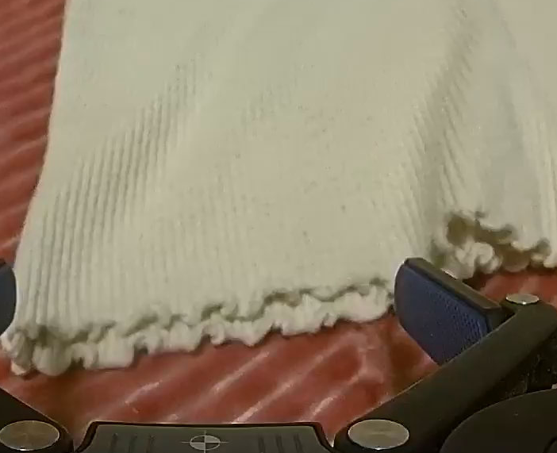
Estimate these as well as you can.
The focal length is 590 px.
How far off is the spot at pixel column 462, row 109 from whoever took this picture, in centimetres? 21.5
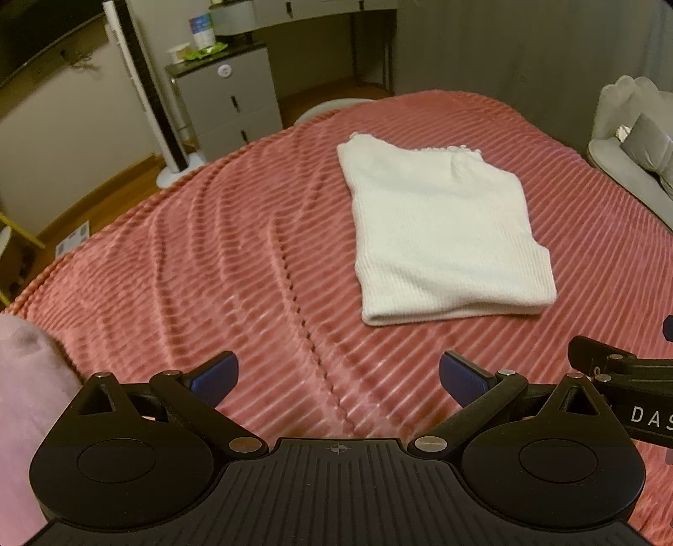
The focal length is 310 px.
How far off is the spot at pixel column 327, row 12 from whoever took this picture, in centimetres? 100.1
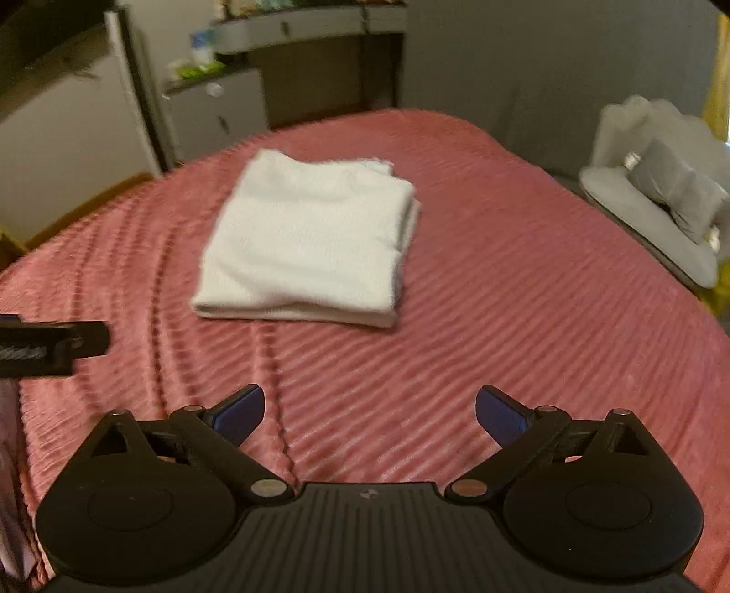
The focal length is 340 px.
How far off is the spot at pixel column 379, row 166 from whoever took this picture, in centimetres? 45.1
